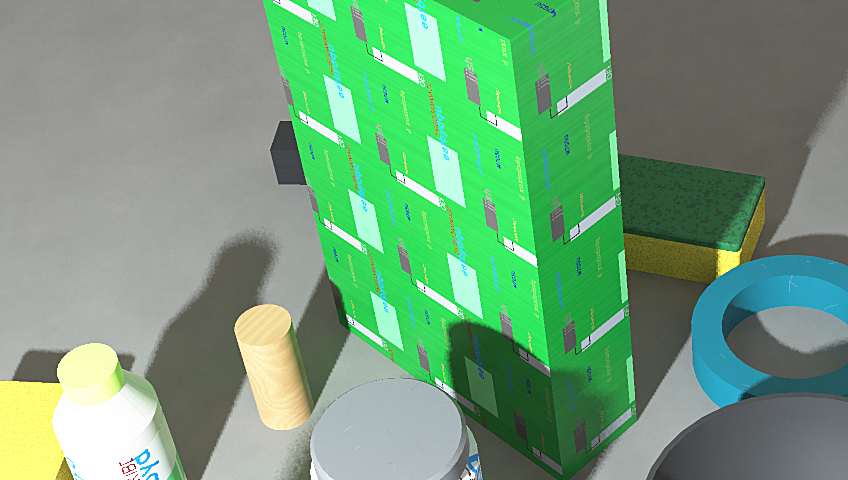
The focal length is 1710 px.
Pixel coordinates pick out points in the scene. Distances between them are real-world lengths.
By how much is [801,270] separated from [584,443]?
164mm

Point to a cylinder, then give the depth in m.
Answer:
(274, 366), 0.900 m

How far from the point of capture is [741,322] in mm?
947

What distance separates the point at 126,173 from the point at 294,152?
4.91 inches

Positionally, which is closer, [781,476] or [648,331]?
[781,476]

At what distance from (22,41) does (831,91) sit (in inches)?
22.69

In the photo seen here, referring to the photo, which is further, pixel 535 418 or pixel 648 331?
pixel 648 331

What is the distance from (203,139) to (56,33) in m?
0.19

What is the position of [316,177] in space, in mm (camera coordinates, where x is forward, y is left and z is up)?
(900, 57, 33)

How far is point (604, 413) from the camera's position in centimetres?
87.7

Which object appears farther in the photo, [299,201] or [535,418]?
[299,201]

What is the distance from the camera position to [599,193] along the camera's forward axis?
78.3cm

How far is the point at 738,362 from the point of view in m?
0.89

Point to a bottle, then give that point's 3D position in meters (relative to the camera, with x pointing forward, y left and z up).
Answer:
(111, 420), at (0.837, 0.153, -0.089)

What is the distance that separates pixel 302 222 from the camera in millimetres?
1058

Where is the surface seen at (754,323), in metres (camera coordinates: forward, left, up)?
(0.946, -0.183, -0.046)

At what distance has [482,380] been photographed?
885 millimetres

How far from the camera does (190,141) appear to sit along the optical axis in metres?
1.13

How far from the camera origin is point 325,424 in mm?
757
